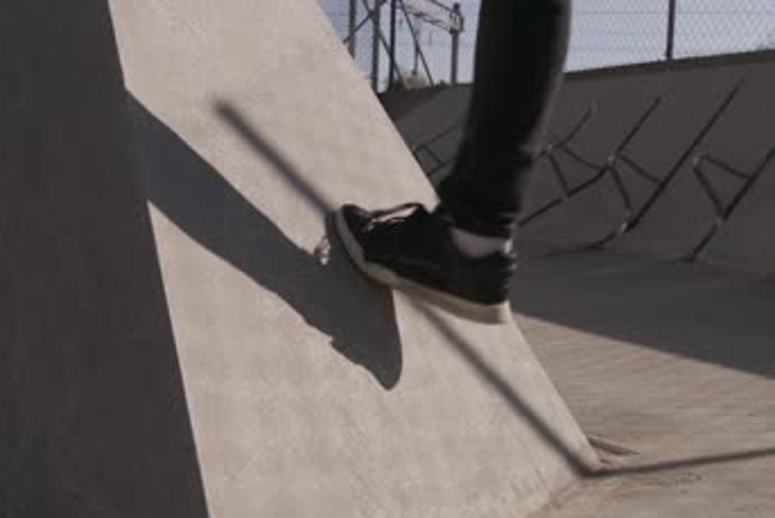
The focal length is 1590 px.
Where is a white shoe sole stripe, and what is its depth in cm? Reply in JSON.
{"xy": [419, 288], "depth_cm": 221.6}
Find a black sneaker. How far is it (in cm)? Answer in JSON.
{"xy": [425, 261], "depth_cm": 218.4}
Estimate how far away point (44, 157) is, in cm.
204.0
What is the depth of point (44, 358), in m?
1.956
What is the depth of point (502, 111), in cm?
207.1
